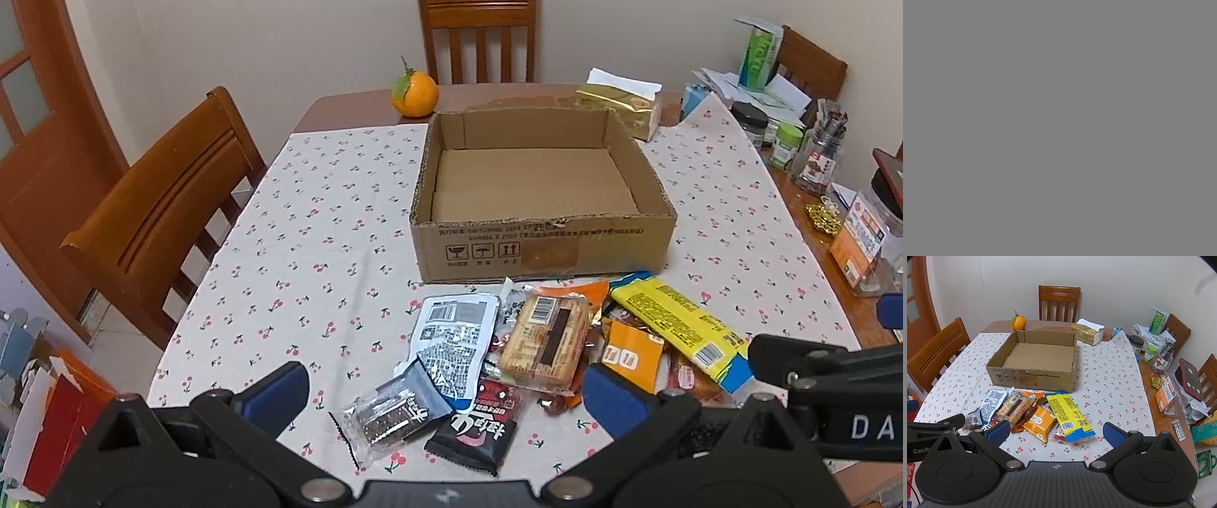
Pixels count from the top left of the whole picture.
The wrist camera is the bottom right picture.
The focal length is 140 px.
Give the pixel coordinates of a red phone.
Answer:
[1190, 380]

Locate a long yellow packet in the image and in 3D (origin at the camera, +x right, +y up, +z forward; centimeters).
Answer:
(1069, 412), at (3.0, -5.6, 33.6)

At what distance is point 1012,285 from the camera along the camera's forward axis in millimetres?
1111

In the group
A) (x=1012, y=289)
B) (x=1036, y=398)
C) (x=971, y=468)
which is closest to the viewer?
(x=971, y=468)

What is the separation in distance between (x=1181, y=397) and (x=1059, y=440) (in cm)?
36.0

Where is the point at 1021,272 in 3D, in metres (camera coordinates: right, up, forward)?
(-0.338, 1.103, 1.010)

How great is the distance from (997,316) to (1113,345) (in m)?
1.372

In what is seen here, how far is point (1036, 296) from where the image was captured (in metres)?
1.198

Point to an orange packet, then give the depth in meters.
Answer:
[1040,420], 0.329 meters

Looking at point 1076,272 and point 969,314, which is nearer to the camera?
point 1076,272

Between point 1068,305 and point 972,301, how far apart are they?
3.678ft

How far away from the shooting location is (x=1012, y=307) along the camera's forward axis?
1299 mm

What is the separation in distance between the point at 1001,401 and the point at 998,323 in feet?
2.022

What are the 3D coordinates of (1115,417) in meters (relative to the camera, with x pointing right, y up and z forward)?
(0.164, -0.079, 0.371)

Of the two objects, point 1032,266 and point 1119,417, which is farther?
point 1032,266

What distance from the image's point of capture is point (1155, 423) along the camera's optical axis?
35.2cm

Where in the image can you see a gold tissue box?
[1086,334]

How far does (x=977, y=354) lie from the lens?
21.41 inches

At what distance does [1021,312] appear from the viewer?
1.344 meters

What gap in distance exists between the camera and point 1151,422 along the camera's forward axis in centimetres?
35.6

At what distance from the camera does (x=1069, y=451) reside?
1.009 feet
